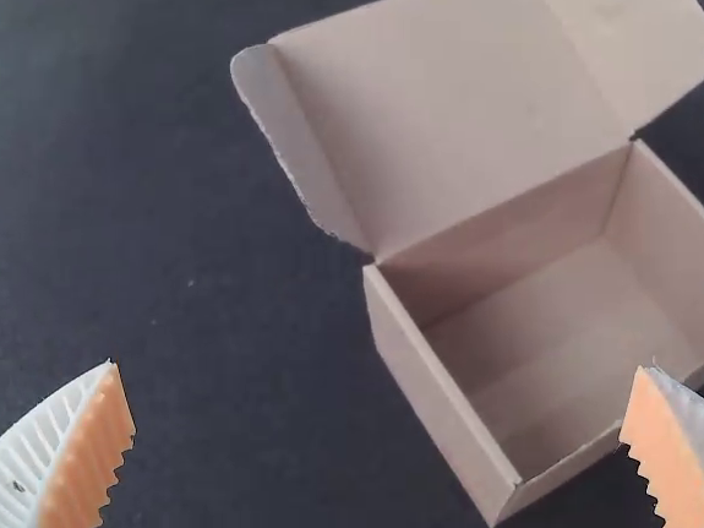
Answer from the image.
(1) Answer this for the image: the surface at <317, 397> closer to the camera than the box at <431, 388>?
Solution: No
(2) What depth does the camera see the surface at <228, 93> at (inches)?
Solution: 20.8 inches.
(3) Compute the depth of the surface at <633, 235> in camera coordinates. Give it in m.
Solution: 0.385 meters, roughly.
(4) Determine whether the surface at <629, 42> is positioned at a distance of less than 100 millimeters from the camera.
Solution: No
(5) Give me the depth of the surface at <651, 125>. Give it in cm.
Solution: Looks like 47.2 centimeters.
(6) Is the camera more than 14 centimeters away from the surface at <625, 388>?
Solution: Yes
